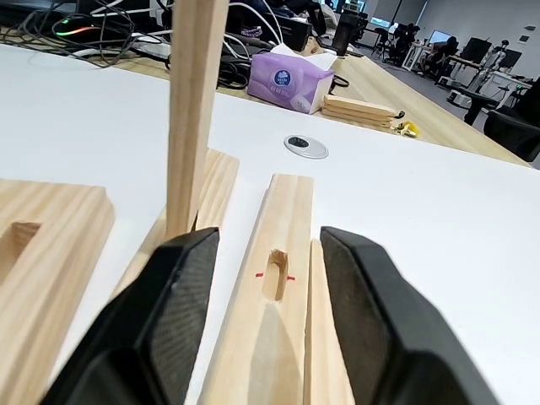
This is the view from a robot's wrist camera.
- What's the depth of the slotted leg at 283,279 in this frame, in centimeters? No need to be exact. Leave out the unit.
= 14
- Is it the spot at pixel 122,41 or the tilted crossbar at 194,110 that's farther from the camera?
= spot at pixel 122,41
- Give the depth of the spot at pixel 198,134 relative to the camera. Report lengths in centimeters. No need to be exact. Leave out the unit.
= 10
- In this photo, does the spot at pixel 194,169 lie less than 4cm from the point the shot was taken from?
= No
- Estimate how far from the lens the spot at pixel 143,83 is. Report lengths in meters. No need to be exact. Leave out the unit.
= 0.36
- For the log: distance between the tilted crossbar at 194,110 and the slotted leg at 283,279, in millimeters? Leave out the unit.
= 95
